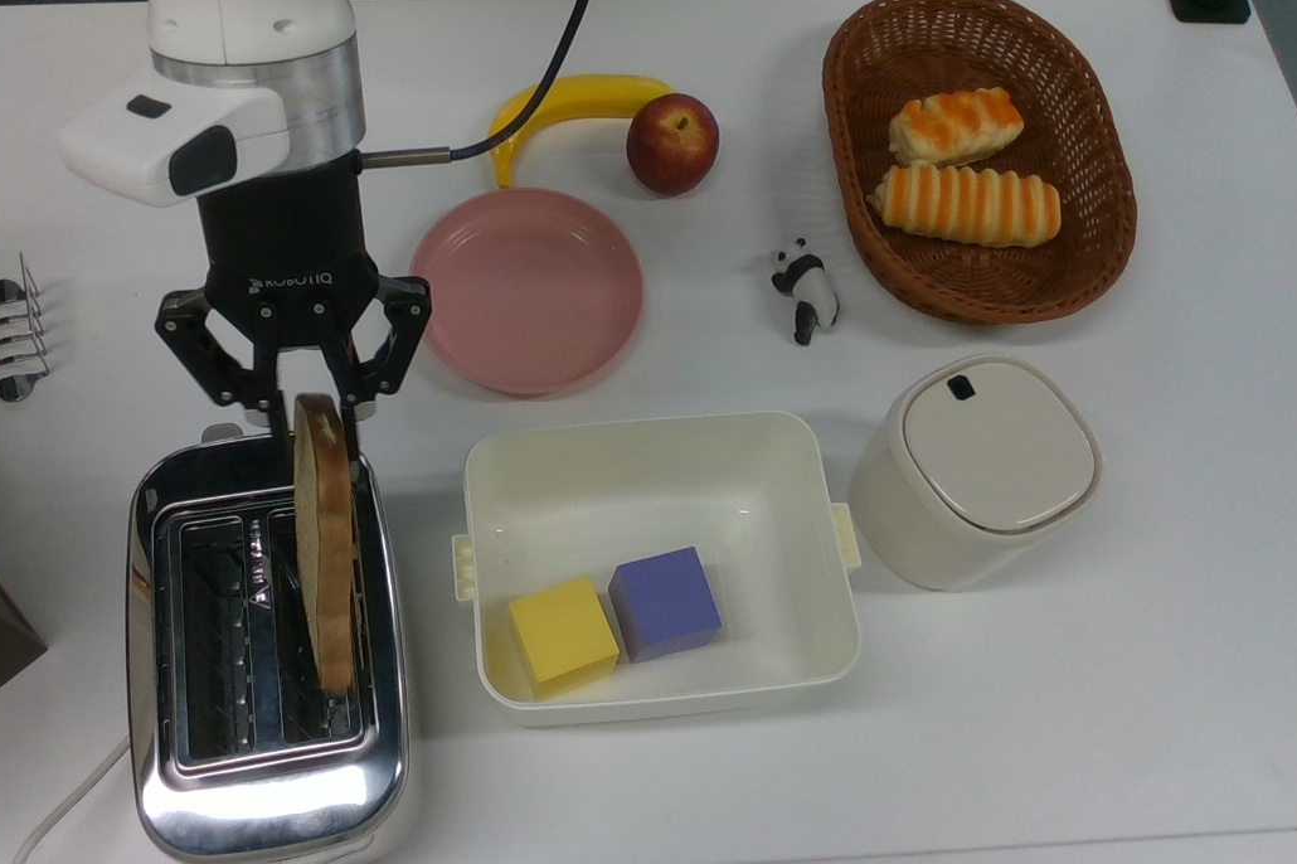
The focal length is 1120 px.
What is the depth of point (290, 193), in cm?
49.1
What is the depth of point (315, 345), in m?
0.566
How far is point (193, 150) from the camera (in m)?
0.444
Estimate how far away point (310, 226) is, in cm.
50.4
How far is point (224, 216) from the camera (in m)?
0.501
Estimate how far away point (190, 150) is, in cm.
44.3
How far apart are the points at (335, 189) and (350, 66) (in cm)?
5.5
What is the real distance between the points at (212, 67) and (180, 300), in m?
0.142
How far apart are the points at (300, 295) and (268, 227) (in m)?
0.056
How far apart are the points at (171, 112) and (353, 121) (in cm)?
7.9
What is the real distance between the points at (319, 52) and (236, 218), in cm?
8.5
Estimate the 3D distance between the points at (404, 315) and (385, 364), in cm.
3.1
